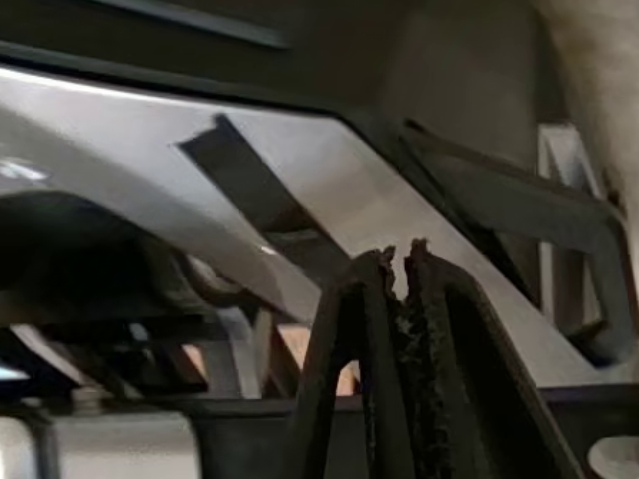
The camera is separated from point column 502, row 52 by 40.7 cm.
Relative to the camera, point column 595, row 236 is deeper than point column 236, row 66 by 6.5 cm.
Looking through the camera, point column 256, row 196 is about 31.7 cm away.
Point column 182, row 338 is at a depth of 49.2 cm.
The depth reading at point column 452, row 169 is 32.8 cm.
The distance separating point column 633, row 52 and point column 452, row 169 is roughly 25.6 cm.
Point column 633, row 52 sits 53.3 cm from the camera.
